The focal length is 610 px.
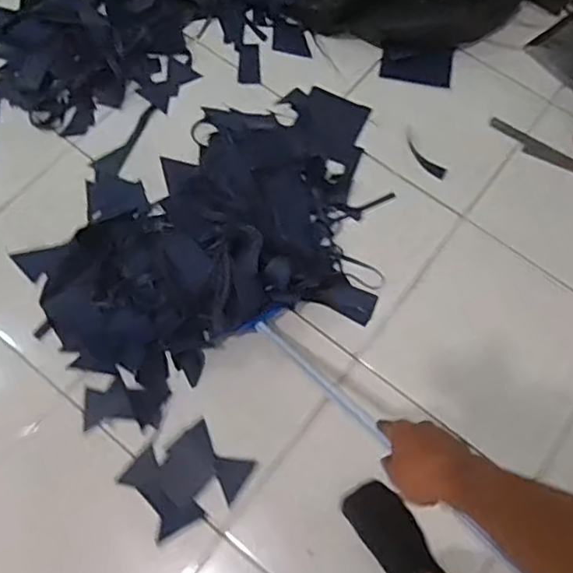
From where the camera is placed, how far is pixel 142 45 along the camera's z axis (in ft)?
4.60

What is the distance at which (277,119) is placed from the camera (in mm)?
1385

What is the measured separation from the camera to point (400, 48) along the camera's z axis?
1447mm

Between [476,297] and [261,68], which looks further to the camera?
[261,68]

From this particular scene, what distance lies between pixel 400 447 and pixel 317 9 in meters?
1.19

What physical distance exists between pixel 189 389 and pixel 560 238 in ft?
2.72

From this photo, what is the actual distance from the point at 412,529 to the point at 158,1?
129.5 centimetres

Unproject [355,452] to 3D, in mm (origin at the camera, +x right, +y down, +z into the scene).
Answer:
(129, 304, 1137)

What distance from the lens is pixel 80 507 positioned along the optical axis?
3.699ft

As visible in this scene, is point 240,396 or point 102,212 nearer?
point 240,396

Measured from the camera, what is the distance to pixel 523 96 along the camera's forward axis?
1398mm

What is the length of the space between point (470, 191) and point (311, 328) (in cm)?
47.7

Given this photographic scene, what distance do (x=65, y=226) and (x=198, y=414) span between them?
486 millimetres

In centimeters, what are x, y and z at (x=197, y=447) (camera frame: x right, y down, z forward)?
(-16.4, 29.6, 116.1)

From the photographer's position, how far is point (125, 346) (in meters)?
1.21

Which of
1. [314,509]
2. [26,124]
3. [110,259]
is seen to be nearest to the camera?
[314,509]

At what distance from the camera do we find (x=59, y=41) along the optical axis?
141.9cm

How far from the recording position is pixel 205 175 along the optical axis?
130.9cm

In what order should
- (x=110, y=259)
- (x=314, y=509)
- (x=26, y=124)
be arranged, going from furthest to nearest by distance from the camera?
1. (x=26, y=124)
2. (x=110, y=259)
3. (x=314, y=509)

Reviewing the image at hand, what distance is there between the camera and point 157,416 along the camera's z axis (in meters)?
1.18

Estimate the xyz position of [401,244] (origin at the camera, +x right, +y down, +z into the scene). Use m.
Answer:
(0.246, -0.092, 1.281)

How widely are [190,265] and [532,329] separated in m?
0.70

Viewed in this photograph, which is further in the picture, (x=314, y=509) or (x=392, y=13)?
(x=392, y=13)
